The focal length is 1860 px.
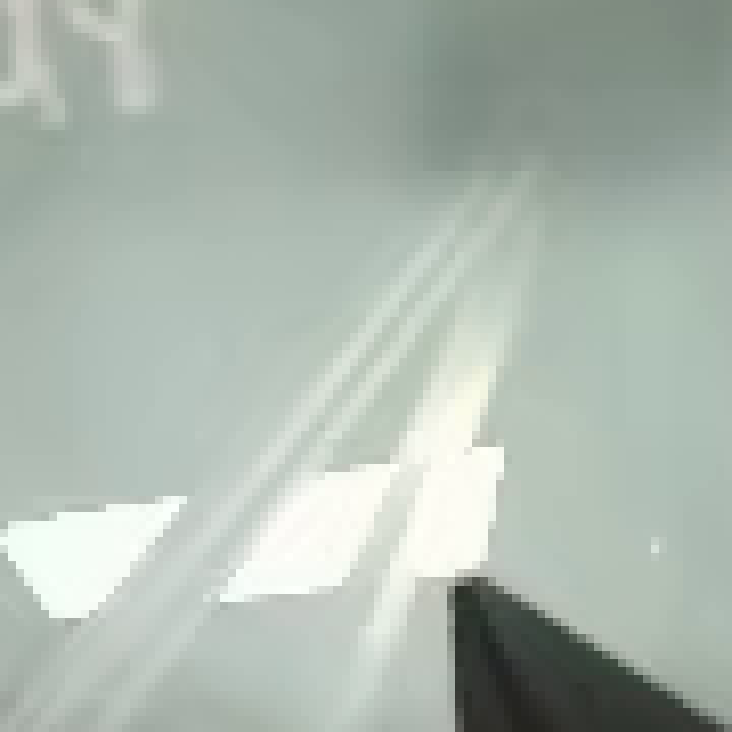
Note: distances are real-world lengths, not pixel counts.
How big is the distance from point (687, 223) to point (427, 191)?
0.030 metres

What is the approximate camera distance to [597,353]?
0.701ft

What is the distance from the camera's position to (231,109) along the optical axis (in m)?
0.215

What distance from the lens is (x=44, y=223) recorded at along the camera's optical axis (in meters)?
0.240

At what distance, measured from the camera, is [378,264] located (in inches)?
8.66

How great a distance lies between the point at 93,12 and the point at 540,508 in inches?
3.18

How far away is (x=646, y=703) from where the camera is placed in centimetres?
16.3

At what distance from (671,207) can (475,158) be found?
0.022m

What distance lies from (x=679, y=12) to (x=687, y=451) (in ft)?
0.181

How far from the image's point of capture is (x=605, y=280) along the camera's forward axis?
20.7cm

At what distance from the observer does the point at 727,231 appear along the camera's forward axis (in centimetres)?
19.6

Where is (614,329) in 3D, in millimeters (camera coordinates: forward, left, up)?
(211, -27, 4)

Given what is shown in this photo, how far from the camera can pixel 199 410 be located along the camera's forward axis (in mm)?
248

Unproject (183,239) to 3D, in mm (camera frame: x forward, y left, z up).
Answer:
(231, 23, 16)

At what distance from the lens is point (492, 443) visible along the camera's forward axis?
9.00 inches

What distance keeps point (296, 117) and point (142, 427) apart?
6.1 cm

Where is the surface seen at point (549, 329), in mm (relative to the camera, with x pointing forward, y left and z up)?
(215, -21, 4)
